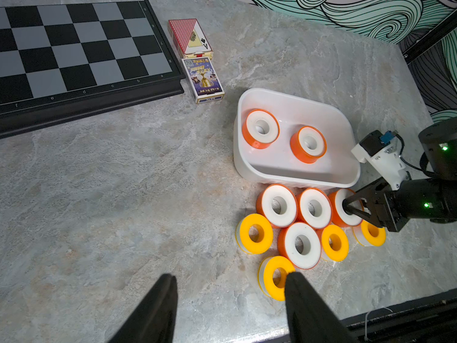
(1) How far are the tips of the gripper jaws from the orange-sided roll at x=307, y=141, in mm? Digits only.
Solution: 388
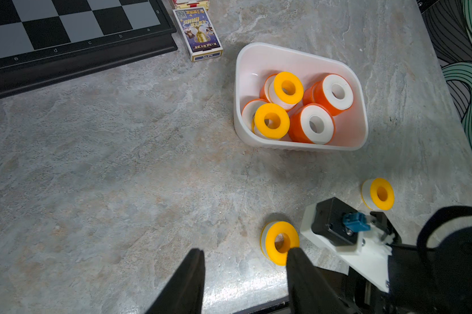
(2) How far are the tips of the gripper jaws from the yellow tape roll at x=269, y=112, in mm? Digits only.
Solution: 250
